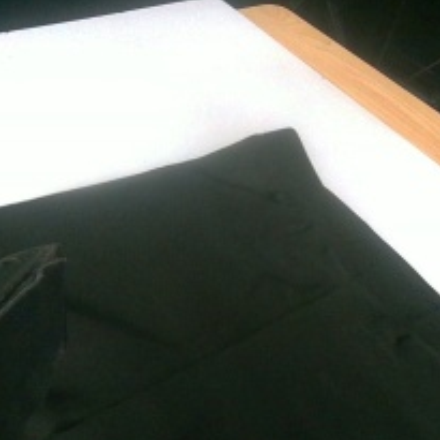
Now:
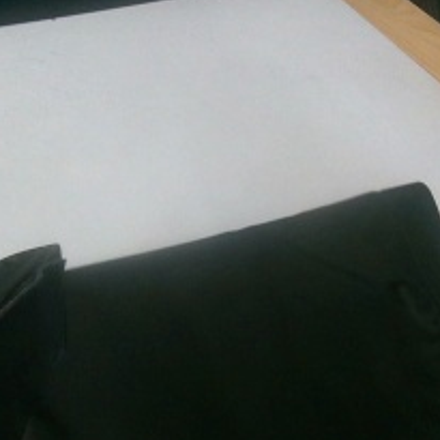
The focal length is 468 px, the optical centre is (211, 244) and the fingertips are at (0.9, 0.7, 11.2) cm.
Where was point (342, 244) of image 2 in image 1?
[236, 170]
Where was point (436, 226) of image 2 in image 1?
[302, 155]
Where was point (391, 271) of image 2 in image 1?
[271, 185]
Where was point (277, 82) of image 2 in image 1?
[188, 71]
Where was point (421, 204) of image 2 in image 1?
[292, 143]
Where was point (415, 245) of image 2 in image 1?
[287, 168]
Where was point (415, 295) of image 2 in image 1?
[288, 198]
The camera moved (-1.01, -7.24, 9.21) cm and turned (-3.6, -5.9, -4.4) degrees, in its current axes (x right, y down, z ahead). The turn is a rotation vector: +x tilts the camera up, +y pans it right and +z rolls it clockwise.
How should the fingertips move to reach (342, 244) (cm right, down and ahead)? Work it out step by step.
Same point in image 1: (236, 170)
Lens distortion: small
Corrected for the turn = (236, 170) rotated by (3.6, 5.9, 4.4) degrees = (292, 143)
Parallax in y = 143 − 244 = -101 px
Pixels from centre = 143 − 244 = -101 px
Depth = (focal length × move down − pixels from centre × move ahead) / parallax = (468 × (-7.24) − (-101) × 9.21) / (-101) = (-3388.32 − (-930.21)) / (-101) = -2458.11 / (-101) = 24.3 cm
Right of the camera = (x − centre x) × depth / focal length = (342 − 211) × 24.3 / 468 = 6.8 cm
Down from the camera = (y − centre y) × depth / focal length = (244 − 244) × 24.3 / 468 = 0.0 cm
Offset = (right, down, depth) − fingertips = (6.8, 0.0, 24.3) − (0.9, 0.7, 11.2) = (5.9, -0.7, 13.1) cm
Is that point where the fingertips would close? no
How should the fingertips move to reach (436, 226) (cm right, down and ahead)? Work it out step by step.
Same point in image 1: (302, 155)
Lens distortion: small
Corrected for the turn = (302, 155) rotated by (3.6, 5.9, 4.4) degrees = (363, 131)
Parallax in y = 131 − 226 = -95 px
Pixels from centre = 131 − 244 = -113 px
Depth = (focal length × move down − pixels from centre × move ahead) / parallax = (468 × (-7.24) − (-113) × 9.21) / (-95) = (-3388.32 − (-1040.73)) / (-95) = -2347.59 / (-95) = 24.7 cm
Right of the camera = (x − centre x) × depth / focal length = (436 − 211) × 24.7 / 468 = 11.9 cm
Down from the camera = (y − centre y) × depth / focal length = (226 − 244) × 24.7 / 468 = -0.9 cm
Offset = (right, down, depth) − fingertips = (11.9, -0.9, 24.7) − (0.9, 0.7, 11.2) = (11.0, -1.6, 13.5) cm
Is that point where the fingertips would close? no
